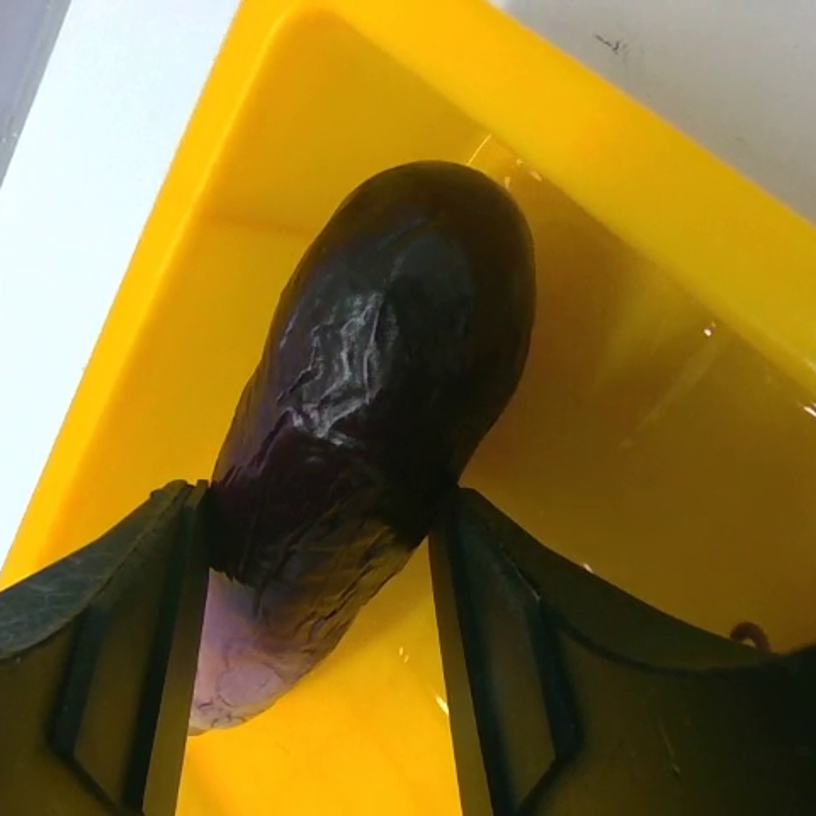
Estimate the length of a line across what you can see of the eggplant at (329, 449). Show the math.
Physical size ≈ 3.9 cm
Endpoints: (240, 404), (439, 504)
Size in pixels = sqrt((439 - 240)^2 + (504 - 404)^2) = 223 px
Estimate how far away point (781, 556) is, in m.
0.125
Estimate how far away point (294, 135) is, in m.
0.132
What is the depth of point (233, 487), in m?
0.131
